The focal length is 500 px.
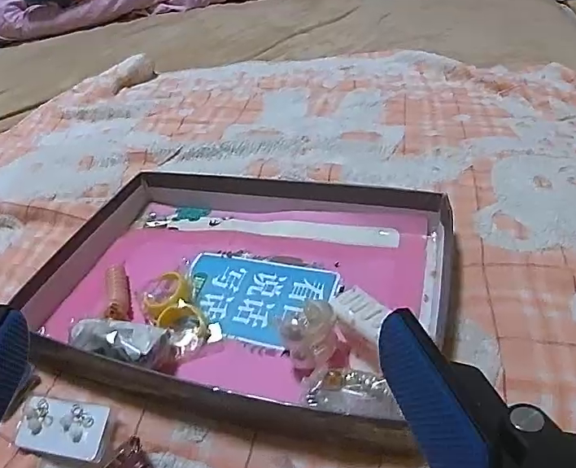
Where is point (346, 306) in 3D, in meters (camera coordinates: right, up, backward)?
(0.038, -0.047, -0.320)

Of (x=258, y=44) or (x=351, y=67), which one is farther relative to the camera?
(x=258, y=44)

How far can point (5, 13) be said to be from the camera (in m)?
1.413

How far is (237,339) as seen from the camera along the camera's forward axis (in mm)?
352

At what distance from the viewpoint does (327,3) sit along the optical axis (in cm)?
129.7

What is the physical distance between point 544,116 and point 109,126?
0.633 metres

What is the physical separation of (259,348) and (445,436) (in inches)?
10.32

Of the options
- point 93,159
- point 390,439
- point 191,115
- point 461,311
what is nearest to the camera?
point 390,439

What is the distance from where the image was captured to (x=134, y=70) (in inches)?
33.73

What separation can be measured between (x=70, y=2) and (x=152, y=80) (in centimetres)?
86.0

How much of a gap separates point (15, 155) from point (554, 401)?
729 millimetres

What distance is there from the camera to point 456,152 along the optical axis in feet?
1.802

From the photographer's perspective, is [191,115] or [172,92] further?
[172,92]

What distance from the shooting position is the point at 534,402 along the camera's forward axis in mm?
275

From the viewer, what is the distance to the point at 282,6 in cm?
132.7

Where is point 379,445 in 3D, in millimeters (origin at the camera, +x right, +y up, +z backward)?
(55, -121, -265)

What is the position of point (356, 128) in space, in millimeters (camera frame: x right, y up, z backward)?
(89, 132, -623)

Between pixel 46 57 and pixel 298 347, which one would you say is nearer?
pixel 298 347

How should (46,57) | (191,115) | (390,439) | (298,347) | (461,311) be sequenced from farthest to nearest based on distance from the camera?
(46,57), (191,115), (461,311), (298,347), (390,439)

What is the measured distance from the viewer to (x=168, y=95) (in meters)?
0.798

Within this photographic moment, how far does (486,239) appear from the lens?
1.364ft

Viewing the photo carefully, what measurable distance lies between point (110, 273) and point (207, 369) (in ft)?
0.440

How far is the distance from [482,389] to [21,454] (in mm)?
304
